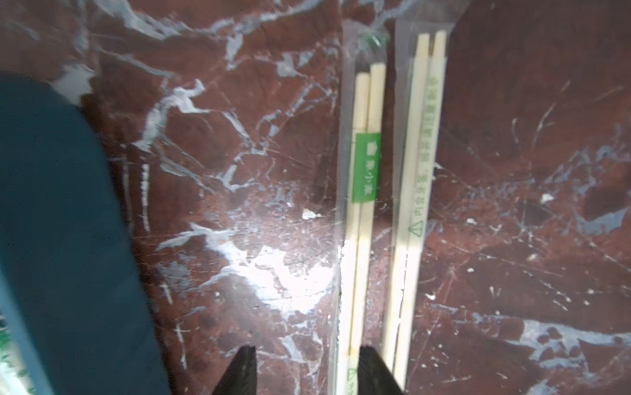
What's the distance to point (x=296, y=282) from the camera position? A rough figure will do.
=> Looks like 6 in.
Less than 3 in between the lens and point (x=322, y=86)? True or false?
=> False.
Estimate, in the real 3D scene, the distance from point (x=322, y=86) to point (x=523, y=237). A rough figure will do.
=> Best guess: 4 in.
If you measured straight from point (x=296, y=282) to point (x=362, y=57) with a ruler, what would you get? A rough figure will do.
=> Around 4 in.
I need to know if point (x=362, y=57) is closer than 2.2 in to the camera. True or false?
=> False.
Looking at this photo, what's the depth of point (x=371, y=238)? A rough figure will do.
=> Point (x=371, y=238) sits about 5 in away.
How far does point (x=524, y=76) lie from the point of view of this shot? A rough figure will do.
=> The depth is 4 in.
